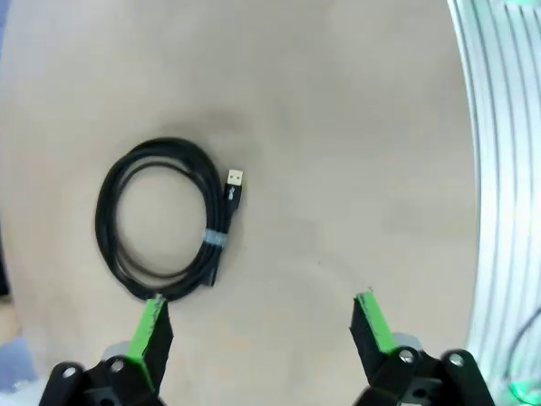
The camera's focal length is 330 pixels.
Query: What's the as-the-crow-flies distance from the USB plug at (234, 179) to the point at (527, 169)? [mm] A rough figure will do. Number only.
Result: 395
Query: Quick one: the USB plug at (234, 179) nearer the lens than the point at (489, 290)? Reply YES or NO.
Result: YES
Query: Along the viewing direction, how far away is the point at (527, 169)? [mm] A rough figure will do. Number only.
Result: 354
